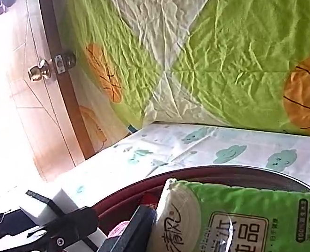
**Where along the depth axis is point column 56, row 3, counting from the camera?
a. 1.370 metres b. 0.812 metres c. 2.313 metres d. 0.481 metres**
b

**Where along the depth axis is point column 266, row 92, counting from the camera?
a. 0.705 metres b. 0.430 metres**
b

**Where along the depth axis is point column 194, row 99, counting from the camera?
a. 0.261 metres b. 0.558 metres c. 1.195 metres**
b

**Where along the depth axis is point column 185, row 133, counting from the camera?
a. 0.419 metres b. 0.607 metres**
b

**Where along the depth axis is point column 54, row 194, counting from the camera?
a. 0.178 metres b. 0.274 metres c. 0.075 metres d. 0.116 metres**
a

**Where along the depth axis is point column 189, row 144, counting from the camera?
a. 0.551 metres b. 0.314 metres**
a

